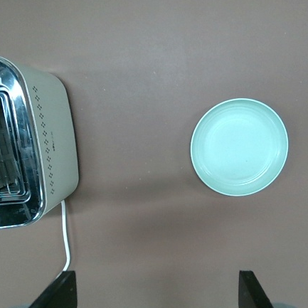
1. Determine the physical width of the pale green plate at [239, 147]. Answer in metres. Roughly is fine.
approximately 0.20 metres
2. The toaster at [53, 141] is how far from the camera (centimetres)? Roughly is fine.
approximately 45 centimetres
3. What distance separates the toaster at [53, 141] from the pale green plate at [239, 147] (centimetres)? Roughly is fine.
approximately 36 centimetres
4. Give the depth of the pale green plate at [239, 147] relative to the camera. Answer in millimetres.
approximately 576 millimetres
